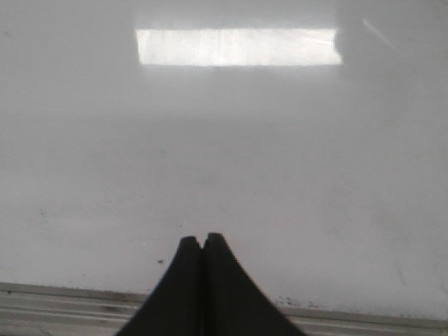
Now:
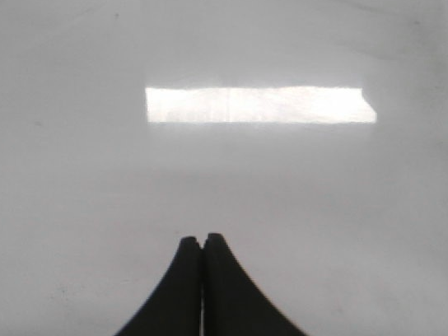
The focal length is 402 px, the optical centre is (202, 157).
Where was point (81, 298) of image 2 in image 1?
[63, 223]
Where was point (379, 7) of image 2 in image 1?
out of view
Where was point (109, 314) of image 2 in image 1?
[93, 239]
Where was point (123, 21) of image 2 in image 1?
out of view
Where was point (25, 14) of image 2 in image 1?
out of view
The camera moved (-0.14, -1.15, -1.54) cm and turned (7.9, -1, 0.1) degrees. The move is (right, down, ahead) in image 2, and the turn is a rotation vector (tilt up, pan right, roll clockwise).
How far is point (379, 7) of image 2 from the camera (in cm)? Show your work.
Match in image 1: out of view, so can't triangulate
Estimated depth ≈ 19.5 cm
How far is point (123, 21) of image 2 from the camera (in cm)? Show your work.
Match in image 1: out of view, so can't triangulate
Estimated depth ≈ 20.8 cm
